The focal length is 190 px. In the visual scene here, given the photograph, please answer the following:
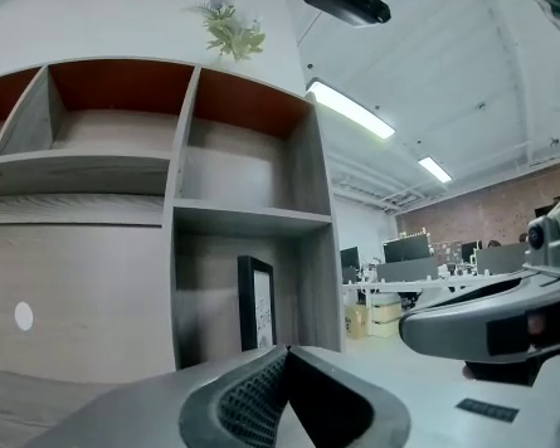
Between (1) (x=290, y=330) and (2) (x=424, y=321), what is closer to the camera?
(2) (x=424, y=321)

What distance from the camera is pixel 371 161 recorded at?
12.648ft

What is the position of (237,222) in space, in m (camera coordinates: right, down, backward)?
(-0.072, -0.004, -0.319)

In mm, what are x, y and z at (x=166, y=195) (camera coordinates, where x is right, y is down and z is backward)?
(-148, -41, -236)

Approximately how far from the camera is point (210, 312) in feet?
1.084

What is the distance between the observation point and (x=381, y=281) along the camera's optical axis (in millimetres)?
2822

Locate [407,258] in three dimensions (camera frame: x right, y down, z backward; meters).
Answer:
(1.952, 0.480, -2.563)

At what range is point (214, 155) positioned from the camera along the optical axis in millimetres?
441

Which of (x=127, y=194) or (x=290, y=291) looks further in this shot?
(x=290, y=291)

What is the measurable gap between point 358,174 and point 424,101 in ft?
6.778

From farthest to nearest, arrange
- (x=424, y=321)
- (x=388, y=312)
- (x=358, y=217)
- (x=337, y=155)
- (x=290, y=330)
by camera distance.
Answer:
(x=358, y=217), (x=337, y=155), (x=388, y=312), (x=290, y=330), (x=424, y=321)

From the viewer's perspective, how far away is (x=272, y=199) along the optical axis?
0.479 metres

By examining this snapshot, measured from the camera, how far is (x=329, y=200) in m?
0.366

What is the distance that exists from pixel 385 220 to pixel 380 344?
13.931ft

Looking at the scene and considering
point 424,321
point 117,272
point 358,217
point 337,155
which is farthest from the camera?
point 358,217

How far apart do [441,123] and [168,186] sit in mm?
4247

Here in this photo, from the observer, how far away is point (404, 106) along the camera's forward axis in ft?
8.025

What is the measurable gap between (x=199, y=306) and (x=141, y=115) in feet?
1.490

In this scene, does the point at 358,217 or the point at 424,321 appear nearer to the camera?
the point at 424,321

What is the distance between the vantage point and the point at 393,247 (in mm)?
2807

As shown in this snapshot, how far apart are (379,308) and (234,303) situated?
3259mm

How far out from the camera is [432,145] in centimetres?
325.5

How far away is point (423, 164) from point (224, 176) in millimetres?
4267
